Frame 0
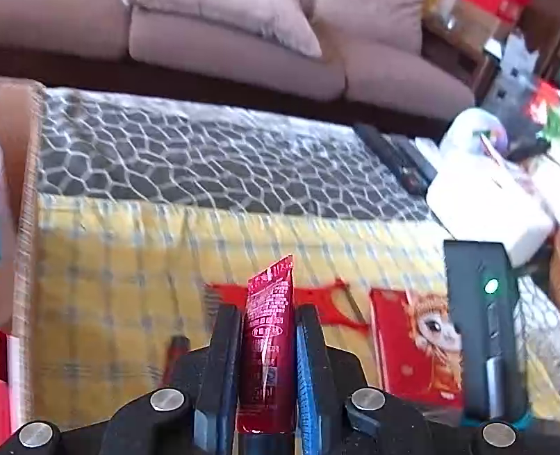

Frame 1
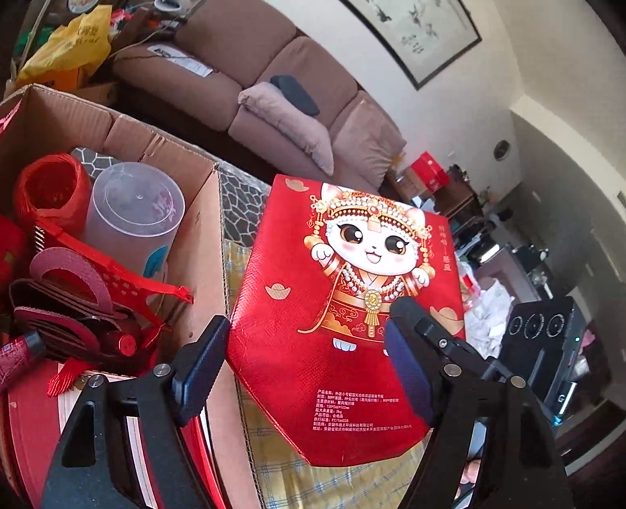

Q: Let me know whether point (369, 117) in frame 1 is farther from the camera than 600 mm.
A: yes
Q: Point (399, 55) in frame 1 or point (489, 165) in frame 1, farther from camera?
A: I think point (489, 165) in frame 1.
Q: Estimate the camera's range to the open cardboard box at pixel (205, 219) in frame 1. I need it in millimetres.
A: Around 199 mm.
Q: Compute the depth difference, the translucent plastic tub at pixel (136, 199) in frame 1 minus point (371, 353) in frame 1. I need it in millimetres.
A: 30 mm, approximately.
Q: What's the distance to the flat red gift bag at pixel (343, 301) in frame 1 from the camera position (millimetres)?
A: 140 mm or so.
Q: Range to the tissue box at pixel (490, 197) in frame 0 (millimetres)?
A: 529 mm or so.
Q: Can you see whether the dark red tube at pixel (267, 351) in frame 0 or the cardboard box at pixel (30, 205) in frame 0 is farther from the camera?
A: I think the cardboard box.
